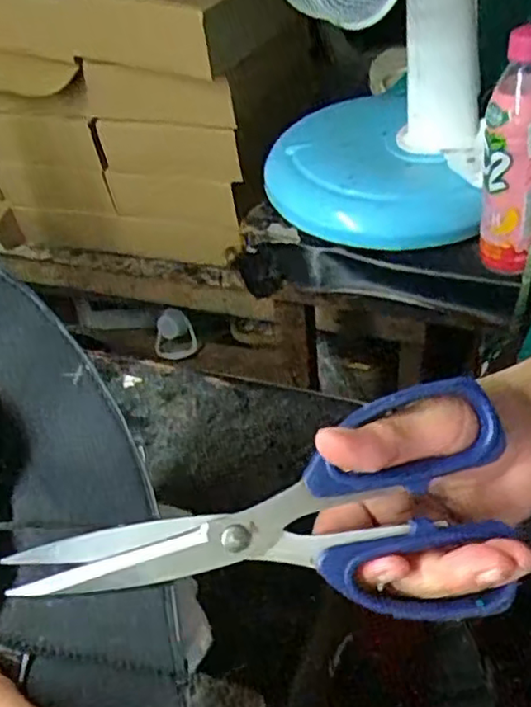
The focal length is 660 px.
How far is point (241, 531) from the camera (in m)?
0.244
